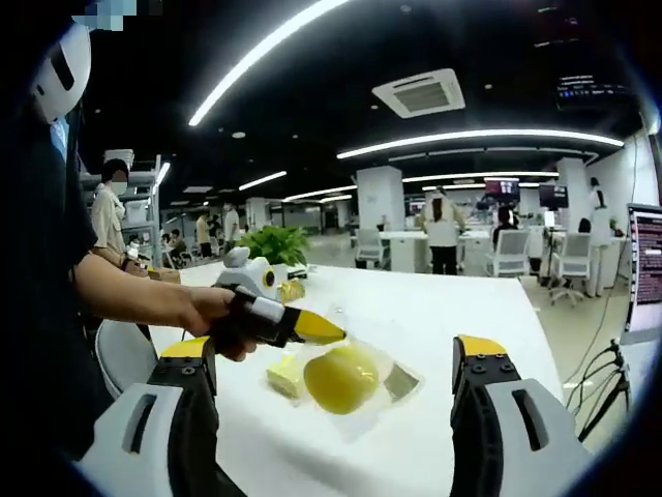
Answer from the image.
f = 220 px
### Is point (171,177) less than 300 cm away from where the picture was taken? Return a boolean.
false

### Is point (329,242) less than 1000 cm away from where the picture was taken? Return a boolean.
true

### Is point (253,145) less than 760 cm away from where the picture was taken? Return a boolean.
true

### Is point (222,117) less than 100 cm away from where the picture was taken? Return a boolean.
false

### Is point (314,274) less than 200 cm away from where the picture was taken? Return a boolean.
true

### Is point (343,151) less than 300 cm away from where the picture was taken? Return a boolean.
false

